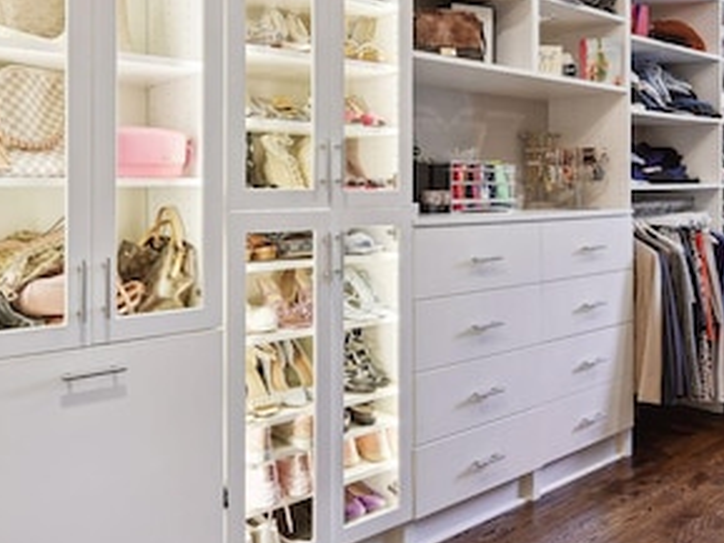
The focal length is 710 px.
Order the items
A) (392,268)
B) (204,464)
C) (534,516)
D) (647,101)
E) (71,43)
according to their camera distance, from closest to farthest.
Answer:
(71,43), (204,464), (392,268), (534,516), (647,101)

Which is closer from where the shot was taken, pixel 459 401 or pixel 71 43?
pixel 71 43

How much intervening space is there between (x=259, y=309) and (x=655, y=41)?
245cm

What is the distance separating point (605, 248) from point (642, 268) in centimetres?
32

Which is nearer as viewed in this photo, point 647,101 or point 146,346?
point 146,346

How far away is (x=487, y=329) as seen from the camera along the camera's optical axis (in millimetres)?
2535

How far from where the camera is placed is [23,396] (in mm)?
1597

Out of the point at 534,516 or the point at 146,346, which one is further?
the point at 534,516

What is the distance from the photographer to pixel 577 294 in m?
2.86

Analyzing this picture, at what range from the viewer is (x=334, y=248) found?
210 cm

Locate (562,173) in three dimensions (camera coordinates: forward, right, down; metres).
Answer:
(3.16, 0.90, -0.45)

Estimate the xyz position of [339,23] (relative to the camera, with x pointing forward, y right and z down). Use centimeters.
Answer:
(203, -7, -74)

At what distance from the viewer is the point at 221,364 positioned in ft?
6.23

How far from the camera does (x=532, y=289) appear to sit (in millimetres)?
2676

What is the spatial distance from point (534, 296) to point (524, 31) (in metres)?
1.03

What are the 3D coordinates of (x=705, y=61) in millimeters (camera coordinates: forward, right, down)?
(3635, 1814, -1119)

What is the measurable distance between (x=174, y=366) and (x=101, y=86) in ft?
2.31

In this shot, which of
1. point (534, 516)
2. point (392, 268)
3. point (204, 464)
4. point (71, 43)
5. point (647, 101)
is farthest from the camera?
point (647, 101)

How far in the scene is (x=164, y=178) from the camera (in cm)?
181

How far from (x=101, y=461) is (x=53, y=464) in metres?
0.11

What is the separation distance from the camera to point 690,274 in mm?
3199

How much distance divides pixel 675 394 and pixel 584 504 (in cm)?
73

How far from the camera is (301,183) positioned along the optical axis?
2029 mm
